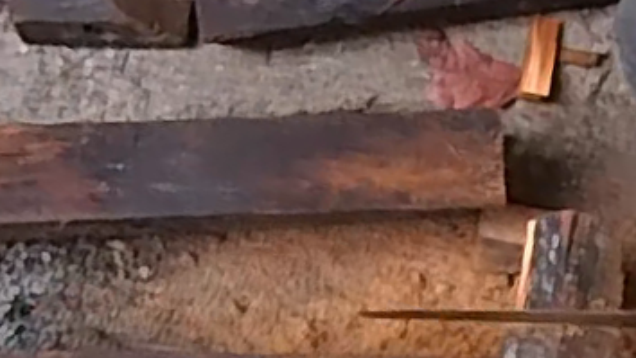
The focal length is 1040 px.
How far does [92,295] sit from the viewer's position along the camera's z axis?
2.369 ft

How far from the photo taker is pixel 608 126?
28.05 inches

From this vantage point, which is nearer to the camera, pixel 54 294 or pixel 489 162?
pixel 489 162

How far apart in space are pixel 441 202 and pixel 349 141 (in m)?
0.065

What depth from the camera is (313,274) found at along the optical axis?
694 millimetres

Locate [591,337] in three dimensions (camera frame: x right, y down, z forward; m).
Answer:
(0.143, 0.083, 0.530)

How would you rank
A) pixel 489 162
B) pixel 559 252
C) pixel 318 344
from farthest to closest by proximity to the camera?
1. pixel 318 344
2. pixel 489 162
3. pixel 559 252

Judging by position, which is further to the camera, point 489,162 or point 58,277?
point 58,277

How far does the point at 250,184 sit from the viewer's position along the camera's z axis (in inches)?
24.34

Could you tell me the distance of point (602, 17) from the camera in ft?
2.382

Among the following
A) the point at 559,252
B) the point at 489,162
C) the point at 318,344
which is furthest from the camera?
the point at 318,344

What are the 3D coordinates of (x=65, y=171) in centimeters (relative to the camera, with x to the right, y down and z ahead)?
(-14.7, -0.4, 62.6)

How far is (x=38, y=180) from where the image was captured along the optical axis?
0.625m

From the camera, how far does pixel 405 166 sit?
61.4 cm

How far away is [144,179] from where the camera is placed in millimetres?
622

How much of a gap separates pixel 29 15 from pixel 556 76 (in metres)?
0.358

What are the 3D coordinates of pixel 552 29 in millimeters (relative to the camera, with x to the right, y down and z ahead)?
(162, -103, 708)

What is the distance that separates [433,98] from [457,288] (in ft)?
0.438

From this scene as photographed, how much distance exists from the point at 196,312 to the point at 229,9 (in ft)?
0.664

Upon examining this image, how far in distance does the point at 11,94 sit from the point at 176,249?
0.509 feet

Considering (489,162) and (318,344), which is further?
(318,344)

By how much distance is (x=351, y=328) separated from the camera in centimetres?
67.6
